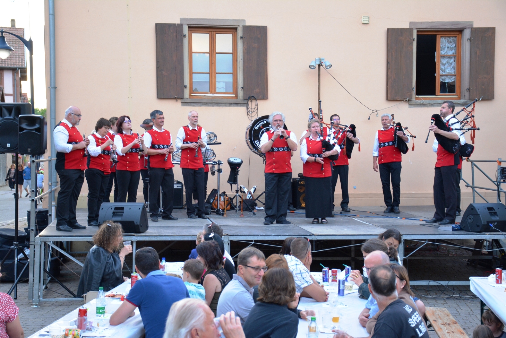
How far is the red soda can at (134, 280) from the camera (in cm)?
422.3
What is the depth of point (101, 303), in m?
3.645
